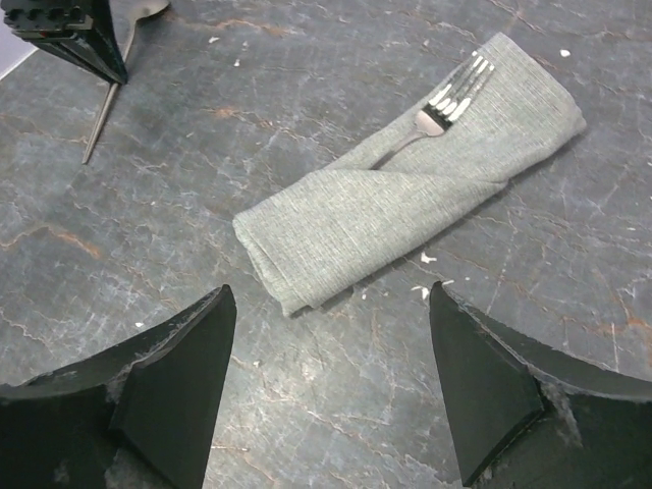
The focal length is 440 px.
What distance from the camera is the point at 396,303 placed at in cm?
30.5

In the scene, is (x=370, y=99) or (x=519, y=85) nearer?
(x=519, y=85)

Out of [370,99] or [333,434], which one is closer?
[333,434]

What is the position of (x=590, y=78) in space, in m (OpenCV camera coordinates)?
(0.202, -0.127, 0.330)

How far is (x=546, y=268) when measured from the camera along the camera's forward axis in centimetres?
28.8

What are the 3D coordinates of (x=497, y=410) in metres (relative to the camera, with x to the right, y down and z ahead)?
(0.034, 0.033, 0.086)

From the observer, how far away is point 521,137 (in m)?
0.305

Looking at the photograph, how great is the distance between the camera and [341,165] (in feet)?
1.080

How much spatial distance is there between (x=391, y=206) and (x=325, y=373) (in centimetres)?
12.2

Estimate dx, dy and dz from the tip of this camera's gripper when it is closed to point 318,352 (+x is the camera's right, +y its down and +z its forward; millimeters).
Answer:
(-7, 58, 156)

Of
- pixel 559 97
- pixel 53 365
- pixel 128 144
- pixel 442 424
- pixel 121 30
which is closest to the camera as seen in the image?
pixel 442 424

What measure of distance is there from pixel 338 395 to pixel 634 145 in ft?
0.886

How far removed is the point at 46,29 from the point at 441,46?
0.327m

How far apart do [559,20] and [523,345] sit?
366mm

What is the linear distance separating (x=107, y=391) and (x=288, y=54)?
0.400m

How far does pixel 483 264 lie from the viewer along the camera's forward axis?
300 mm

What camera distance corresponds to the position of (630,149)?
303 mm

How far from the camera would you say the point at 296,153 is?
37.0 cm

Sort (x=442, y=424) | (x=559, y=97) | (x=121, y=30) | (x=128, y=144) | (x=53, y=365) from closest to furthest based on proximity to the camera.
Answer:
(x=442, y=424) → (x=559, y=97) → (x=53, y=365) → (x=128, y=144) → (x=121, y=30)

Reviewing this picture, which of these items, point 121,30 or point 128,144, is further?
point 121,30

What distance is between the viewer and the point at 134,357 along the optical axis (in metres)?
0.087

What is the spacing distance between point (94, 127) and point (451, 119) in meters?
0.345

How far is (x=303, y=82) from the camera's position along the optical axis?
397mm

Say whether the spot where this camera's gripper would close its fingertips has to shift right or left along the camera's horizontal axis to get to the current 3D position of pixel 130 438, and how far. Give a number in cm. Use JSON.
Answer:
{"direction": "left", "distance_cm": 3.5}

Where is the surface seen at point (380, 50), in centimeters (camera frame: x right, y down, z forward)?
(4.9, -17.2, 38.8)

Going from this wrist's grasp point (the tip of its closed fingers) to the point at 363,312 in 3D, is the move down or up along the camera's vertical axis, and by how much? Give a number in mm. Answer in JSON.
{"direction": "down", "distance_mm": 30}

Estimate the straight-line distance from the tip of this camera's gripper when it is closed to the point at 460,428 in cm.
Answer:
5.8
